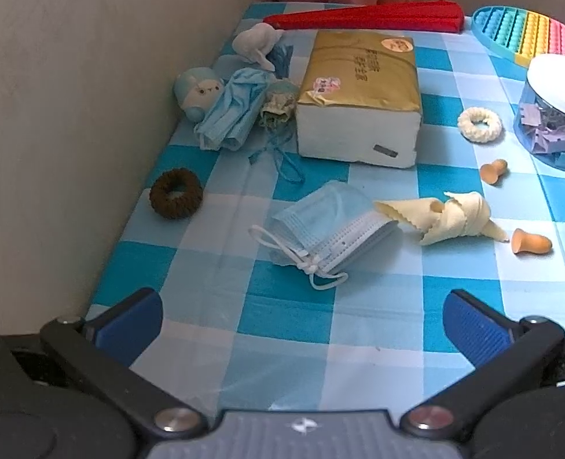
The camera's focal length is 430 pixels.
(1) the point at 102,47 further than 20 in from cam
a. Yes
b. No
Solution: b. No
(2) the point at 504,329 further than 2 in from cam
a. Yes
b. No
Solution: a. Yes
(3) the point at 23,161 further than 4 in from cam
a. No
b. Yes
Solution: b. Yes
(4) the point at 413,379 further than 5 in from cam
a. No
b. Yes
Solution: b. Yes
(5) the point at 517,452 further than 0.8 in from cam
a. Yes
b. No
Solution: a. Yes
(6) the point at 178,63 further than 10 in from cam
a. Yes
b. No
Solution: a. Yes
